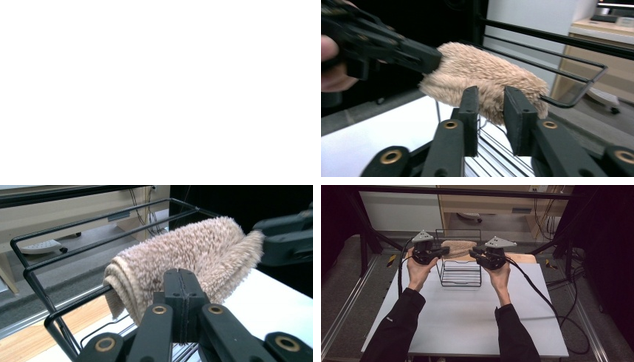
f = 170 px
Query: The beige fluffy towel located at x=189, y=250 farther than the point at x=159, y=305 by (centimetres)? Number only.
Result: 6.3
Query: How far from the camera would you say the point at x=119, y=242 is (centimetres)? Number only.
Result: 181.1
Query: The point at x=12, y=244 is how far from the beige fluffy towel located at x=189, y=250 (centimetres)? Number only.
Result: 15.1
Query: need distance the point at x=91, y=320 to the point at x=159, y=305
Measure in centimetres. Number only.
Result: 38.8
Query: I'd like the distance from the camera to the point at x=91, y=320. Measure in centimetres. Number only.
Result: 41.1
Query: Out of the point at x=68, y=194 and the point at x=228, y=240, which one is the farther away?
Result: point at x=68, y=194
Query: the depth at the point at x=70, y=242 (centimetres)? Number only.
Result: 176.9
